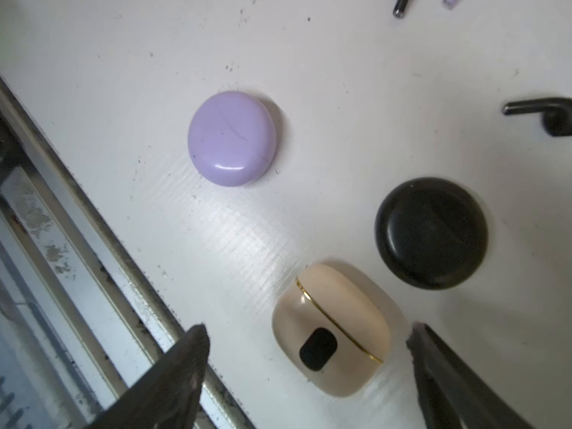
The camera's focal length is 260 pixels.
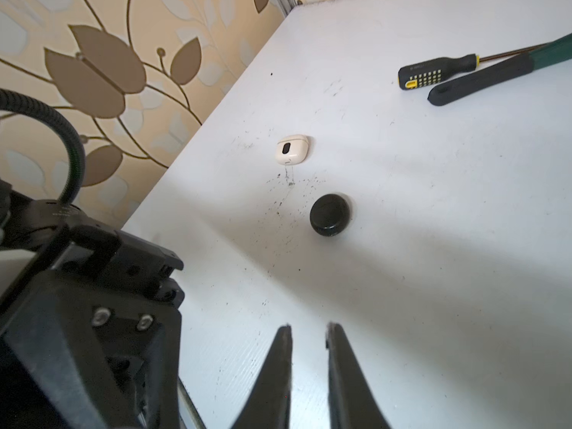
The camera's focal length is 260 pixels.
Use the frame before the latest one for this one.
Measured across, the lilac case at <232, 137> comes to 0.048 metres.
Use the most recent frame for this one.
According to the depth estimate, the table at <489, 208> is 0.244 metres from the camera.
